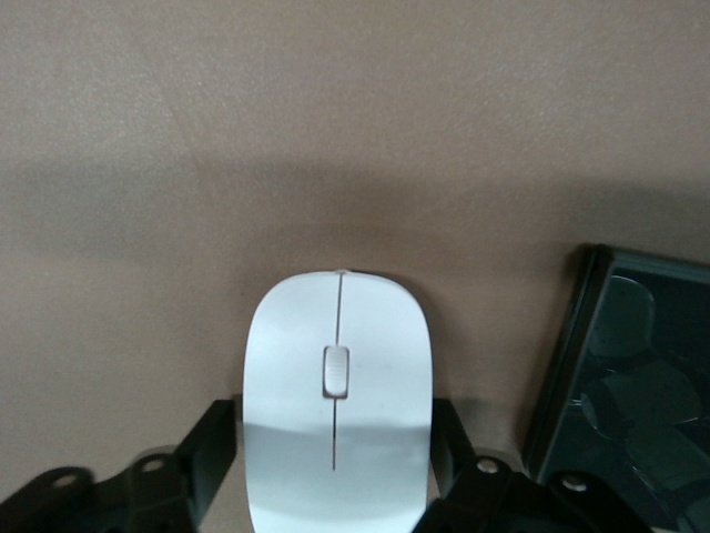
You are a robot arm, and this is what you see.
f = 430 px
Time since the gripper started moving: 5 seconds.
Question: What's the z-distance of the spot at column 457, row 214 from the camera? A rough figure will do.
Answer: 13 centimetres.

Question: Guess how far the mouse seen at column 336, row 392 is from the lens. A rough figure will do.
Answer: 12 centimetres.

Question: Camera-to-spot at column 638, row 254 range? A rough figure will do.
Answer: 12 centimetres.

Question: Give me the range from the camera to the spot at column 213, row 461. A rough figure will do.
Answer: 13 centimetres.

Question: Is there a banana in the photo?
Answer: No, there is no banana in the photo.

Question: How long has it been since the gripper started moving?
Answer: It has been 5 seconds since the gripper started moving.

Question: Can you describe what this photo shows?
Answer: A white computer mouse sits on a plain brownish surface, with black gripper fingers on either side of it. At the right edge is a dark, glossy object with a black rim and rounded shapes visible on it. Soft shadows fall across the surface.

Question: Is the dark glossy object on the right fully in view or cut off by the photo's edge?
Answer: Cut off by the edge

